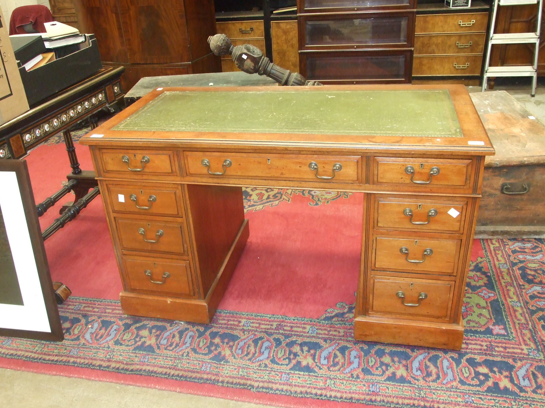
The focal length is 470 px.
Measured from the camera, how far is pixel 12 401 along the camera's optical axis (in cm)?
187

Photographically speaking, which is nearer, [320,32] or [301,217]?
[301,217]

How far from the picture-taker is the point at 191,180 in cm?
188

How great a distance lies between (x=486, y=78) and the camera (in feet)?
16.1

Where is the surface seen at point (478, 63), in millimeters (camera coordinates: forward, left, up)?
(5088, -2247, 1537)

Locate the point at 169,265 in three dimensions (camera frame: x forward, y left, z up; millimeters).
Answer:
(2108, 469, -279)

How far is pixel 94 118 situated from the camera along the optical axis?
3396 millimetres

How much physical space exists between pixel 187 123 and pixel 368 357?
48.8 inches

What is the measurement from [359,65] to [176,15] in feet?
6.35

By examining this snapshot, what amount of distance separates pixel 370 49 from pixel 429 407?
3.75 metres

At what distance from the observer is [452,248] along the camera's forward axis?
1.79 metres

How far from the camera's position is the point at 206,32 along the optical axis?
522cm

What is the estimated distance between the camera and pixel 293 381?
6.16 ft

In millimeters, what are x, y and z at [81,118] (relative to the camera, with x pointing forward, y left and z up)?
(2582, 1059, 477)

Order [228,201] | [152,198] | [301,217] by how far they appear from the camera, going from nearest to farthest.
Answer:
1. [152,198]
2. [228,201]
3. [301,217]

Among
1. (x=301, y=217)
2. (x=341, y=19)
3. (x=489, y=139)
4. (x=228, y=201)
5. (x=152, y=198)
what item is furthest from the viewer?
(x=341, y=19)

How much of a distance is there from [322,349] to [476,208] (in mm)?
876

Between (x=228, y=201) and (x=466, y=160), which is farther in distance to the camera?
(x=228, y=201)

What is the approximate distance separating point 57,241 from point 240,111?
166cm

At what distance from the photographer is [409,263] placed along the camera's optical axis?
72.9 inches

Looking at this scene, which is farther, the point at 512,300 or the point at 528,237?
the point at 528,237

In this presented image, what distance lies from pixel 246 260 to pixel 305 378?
3.03ft

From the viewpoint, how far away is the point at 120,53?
16.2 ft
